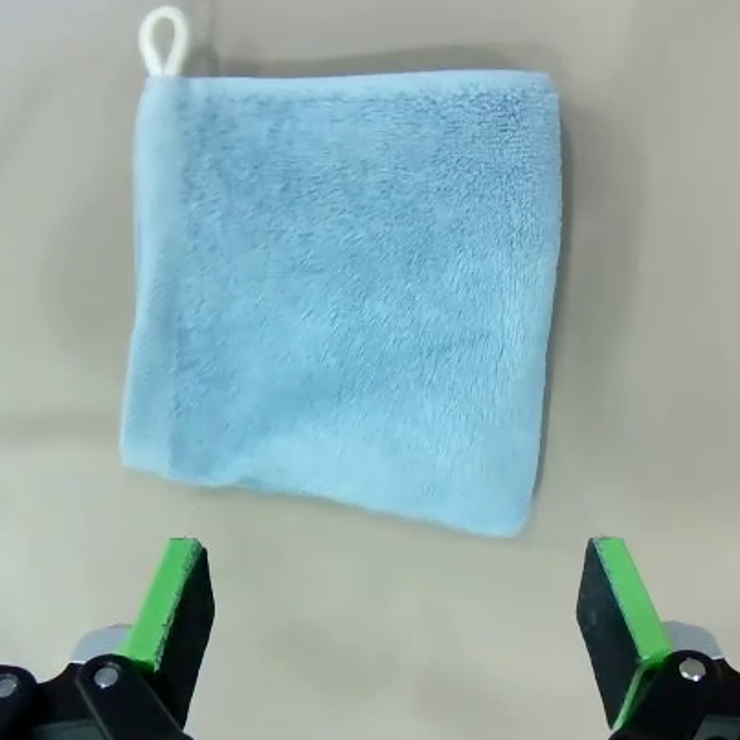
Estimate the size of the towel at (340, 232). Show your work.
True size ≈ 17.7 cm
Endpoints: (295, 495), (368, 75)
Apparent size = √((368 − 295)² + (495 − 75)²) = 426 px
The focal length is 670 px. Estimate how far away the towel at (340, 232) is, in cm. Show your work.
Distance from the camera = focal length × true size / apparent size = 670 × 17.7 / 426 = 27.8 cm
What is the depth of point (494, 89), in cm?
22.1
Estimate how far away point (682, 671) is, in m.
0.09
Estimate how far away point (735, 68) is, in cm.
19.9
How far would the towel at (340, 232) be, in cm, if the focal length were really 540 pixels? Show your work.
Distance from the camera = focal length × true size / apparent size = 540 × 17.7 / 426 = 22.4 cm
